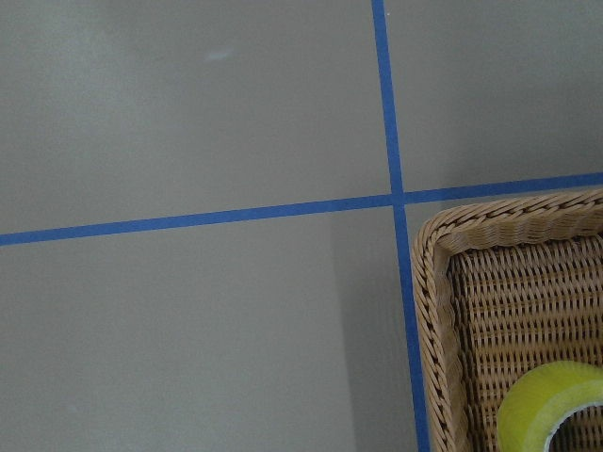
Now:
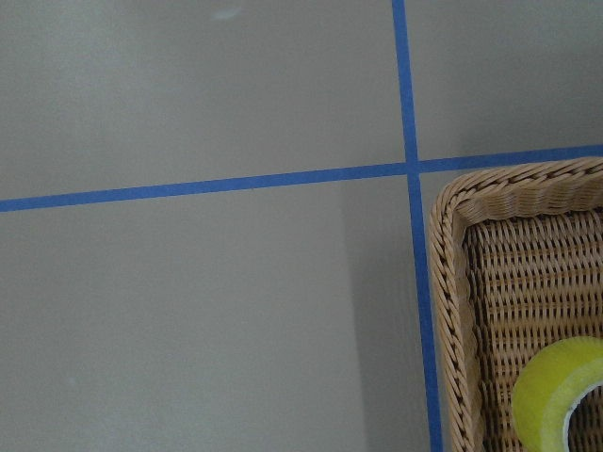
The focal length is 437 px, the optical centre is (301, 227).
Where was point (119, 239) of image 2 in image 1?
[118, 270]
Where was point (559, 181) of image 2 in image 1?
[535, 215]
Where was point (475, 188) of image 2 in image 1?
[454, 223]
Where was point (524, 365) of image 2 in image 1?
[508, 389]
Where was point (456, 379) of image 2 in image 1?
[440, 405]
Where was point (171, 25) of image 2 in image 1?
[166, 66]
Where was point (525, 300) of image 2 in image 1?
[507, 326]
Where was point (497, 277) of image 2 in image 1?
[480, 304]
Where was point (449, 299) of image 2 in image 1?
[432, 330]
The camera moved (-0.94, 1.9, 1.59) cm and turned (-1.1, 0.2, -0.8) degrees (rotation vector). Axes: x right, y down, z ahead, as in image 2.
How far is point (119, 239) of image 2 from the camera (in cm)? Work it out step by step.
Match in image 1: (118, 270)
Lens distortion: small
Corrected for the turn = (118, 270) rotated by (1.1, -0.2, 0.8) degrees = (116, 259)
Parallax in y = 259 - 239 = 20 px
Pixels from centre = 259 - 227 = 32 px
Depth = (focal length · move down - pixels from centre · move ahead) / parallax = (437 · 1.9 - 32 · 1.59) / 20 = (830.3 - 50.88) / 20 = 779.42 / 20 = 39.0 cm
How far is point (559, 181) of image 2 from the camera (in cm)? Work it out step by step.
Match in image 1: (535, 215)
Lens distortion: small
Corrected for the turn = (535, 215) rotated by (1.1, -0.2, 0.8) degrees = (533, 210)
Parallax in y = 210 - 181 = 29 px
Pixels from centre = 210 - 227 = -17 px
Depth = (focal length · move down - pixels from centre · move ahead) / parallax = (437 · 1.9 - (-17) · 1.59) / 29 = (830.3 - (-27.03)) / 29 = 857.33 / 29 = 29.6 cm
